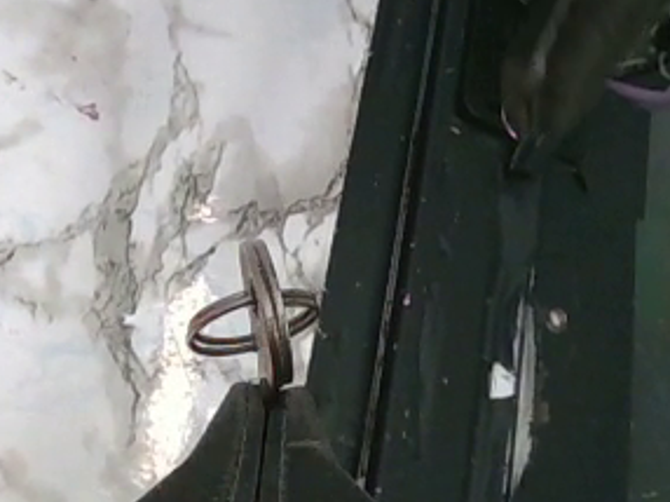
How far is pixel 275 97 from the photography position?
391 mm

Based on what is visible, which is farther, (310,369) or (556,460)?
(556,460)

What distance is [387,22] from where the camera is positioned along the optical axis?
1.435 feet

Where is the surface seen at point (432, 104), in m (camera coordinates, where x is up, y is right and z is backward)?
(0.067, 0.045, -0.429)

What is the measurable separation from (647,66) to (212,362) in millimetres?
301

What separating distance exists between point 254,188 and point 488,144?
0.411ft

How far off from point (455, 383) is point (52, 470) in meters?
0.168

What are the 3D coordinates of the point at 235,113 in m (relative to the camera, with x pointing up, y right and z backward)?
(0.056, -0.041, -0.379)

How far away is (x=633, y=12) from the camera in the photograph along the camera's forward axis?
0.247 ft

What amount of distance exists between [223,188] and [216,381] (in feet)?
0.255

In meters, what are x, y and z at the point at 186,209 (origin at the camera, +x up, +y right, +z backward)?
(0.016, -0.058, -0.355)

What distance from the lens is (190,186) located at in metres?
0.359

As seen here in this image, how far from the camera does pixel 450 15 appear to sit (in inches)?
17.76

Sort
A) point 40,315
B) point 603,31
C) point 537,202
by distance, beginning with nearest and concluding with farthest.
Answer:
point 603,31
point 40,315
point 537,202

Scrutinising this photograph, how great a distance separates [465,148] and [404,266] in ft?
0.231

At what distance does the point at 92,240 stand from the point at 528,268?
197 millimetres

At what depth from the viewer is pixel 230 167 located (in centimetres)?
37.0

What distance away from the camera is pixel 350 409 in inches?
14.31

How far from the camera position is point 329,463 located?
10.8cm

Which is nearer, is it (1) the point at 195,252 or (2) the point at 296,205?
(1) the point at 195,252

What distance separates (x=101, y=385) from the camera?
1.044ft

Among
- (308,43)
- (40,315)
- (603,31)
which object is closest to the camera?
(603,31)

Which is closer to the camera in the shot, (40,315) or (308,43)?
(40,315)
